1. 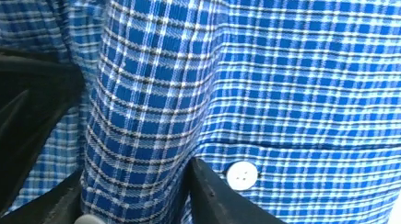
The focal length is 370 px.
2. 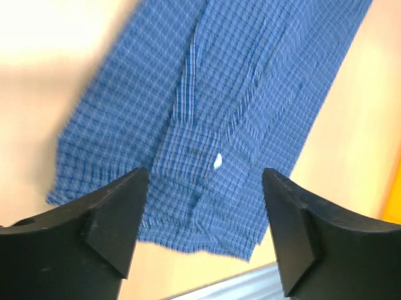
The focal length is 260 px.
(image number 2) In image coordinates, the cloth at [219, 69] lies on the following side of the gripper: right.
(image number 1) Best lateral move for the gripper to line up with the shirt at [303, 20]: right.
